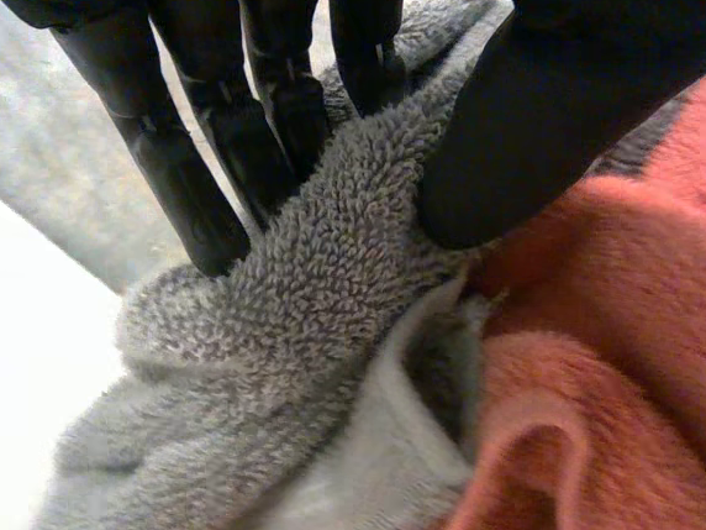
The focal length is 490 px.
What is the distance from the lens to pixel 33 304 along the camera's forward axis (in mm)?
366

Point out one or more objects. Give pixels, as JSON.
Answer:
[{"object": "grey towel", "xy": [296, 297]}, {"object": "orange towel", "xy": [616, 371]}]

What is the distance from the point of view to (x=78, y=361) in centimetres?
35.9

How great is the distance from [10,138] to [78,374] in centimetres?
22.9

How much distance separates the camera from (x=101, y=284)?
0.445m

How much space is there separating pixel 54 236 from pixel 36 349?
0.143m

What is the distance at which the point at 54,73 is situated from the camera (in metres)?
0.418

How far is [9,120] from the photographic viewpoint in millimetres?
417

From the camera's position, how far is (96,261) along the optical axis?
0.452m

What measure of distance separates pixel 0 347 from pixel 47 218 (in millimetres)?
160

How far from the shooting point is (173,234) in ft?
1.516

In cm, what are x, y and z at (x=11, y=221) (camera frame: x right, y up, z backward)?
(-29.2, 3.7, -40.7)

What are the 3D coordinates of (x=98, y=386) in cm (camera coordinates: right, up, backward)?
(-18.9, -9.0, -35.5)

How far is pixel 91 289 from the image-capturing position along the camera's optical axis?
42.8 centimetres
